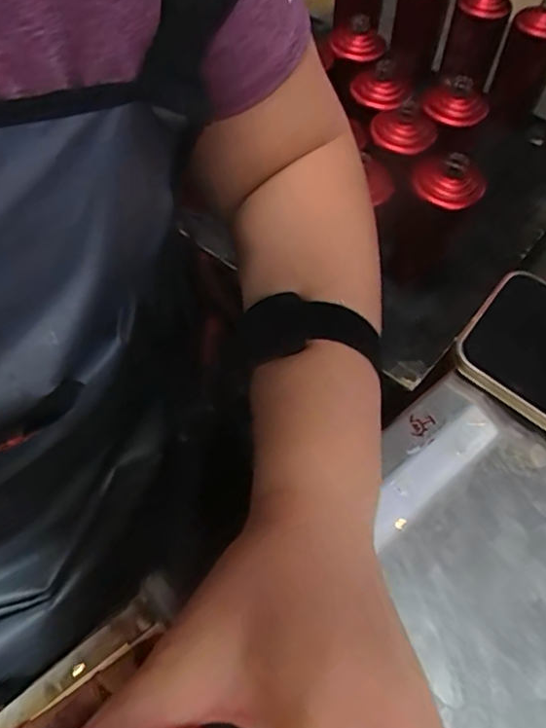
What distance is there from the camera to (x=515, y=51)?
0.84 meters

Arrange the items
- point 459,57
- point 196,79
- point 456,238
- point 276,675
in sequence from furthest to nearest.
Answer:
point 459,57
point 456,238
point 196,79
point 276,675

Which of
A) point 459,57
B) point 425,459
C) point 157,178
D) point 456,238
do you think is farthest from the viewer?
point 459,57

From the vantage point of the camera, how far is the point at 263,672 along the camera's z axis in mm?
155

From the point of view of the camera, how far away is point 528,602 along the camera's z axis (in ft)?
0.78

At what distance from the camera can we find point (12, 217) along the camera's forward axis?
19.3 cm

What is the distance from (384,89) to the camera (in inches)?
26.97

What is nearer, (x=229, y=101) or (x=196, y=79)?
(x=196, y=79)

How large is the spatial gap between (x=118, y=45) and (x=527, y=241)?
0.75m

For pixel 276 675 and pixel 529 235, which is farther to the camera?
pixel 529 235

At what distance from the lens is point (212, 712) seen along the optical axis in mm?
157

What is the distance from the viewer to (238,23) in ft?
0.78

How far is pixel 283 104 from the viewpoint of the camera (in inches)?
11.69

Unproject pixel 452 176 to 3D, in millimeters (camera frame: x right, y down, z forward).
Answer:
(200, -209, 616)

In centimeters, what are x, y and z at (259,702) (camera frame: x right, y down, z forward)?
(-0.4, 9.3, 15.3)

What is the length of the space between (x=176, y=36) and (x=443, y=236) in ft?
1.99

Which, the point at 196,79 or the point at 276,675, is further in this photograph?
the point at 196,79

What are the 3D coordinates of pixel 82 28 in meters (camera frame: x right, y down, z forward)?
(-0.064, -0.113, 0.186)

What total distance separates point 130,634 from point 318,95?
27.3 centimetres

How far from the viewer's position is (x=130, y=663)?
0.19 metres

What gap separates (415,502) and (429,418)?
4.2cm

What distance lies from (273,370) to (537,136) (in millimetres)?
780

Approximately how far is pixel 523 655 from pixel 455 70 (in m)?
0.84
